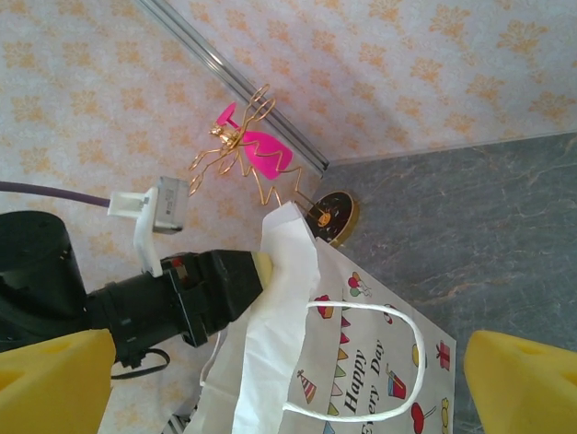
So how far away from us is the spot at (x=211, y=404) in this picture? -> The camera is 34.3 centimetres from the spot at (x=211, y=404).
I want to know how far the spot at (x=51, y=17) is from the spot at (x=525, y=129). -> Roughly 86.5 centimetres.
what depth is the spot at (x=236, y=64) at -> It's roughly 83.1 centimetres from the lens.
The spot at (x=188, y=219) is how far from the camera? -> Maybe 83.0 centimetres.
